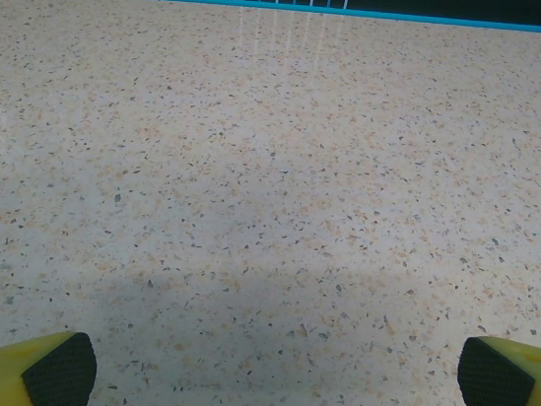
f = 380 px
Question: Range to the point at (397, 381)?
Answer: 16.0 centimeters or so.

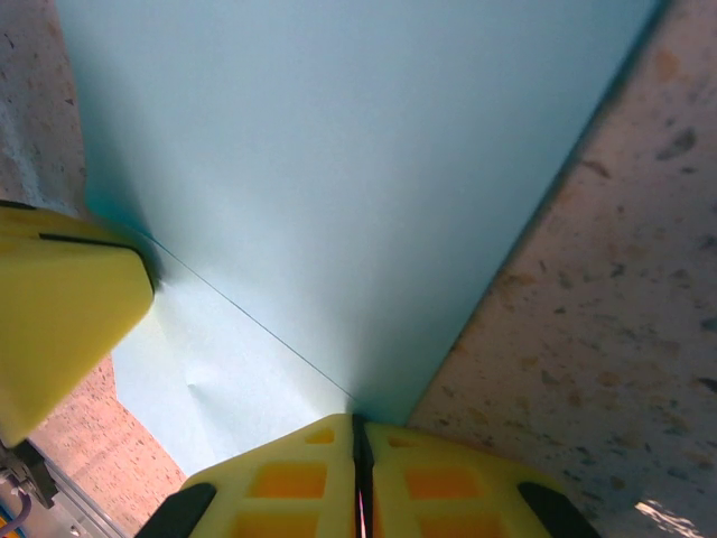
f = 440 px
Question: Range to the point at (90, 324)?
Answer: 9.1 centimeters or so.

